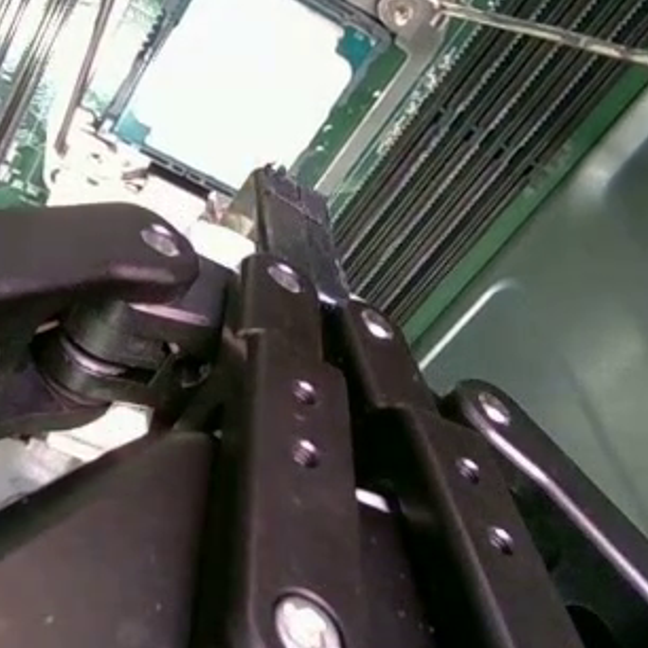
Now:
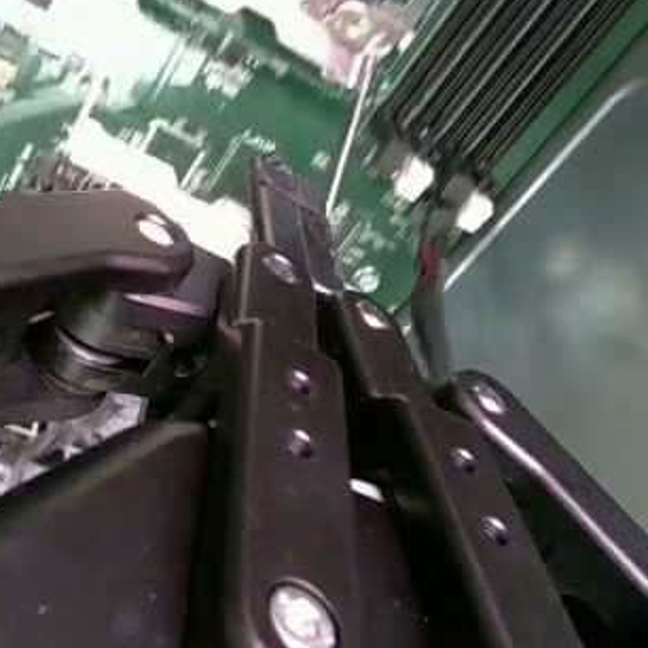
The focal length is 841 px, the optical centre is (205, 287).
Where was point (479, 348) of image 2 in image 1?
hidden
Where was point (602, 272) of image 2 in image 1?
hidden
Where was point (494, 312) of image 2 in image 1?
hidden
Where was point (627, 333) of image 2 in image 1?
hidden
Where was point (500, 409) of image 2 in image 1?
on the gripper
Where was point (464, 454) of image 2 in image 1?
on the gripper
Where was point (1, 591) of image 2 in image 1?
on the gripper
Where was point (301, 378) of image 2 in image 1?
on the gripper
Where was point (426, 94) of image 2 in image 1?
hidden
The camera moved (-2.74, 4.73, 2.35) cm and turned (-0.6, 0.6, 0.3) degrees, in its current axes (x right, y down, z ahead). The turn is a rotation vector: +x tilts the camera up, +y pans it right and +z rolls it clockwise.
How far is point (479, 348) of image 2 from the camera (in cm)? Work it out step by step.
Same point in image 1: hidden, so can't triangulate
Estimated depth ≈ 22.6 cm
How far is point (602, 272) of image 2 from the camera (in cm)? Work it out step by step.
Same point in image 1: hidden, so can't triangulate
Estimated depth ≈ 19.6 cm
